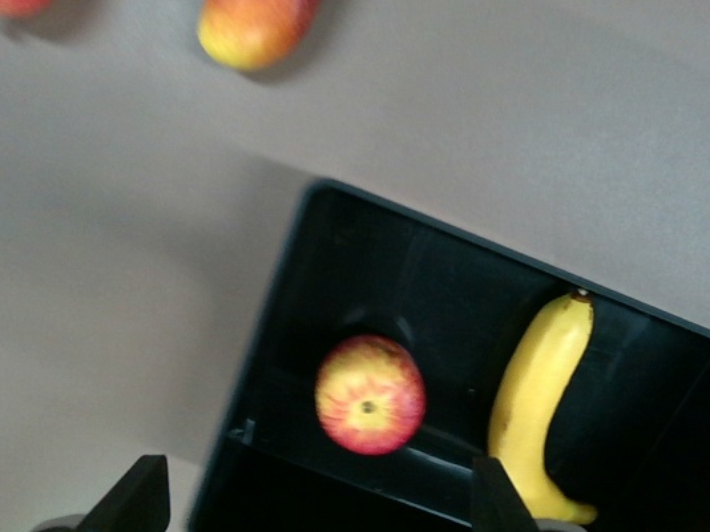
Question: Range to the spot at <197, 32>?
A. 55.5 cm
B. 33.9 cm
Answer: B

Question: What's the camera depth reading for the spot at <668, 446>?
A. 37.9 cm
B. 68.0 cm
Answer: A

Question: What's the depth of the spot at <111, 354> in this frame?
A. 57.0 cm
B. 39.5 cm
Answer: B

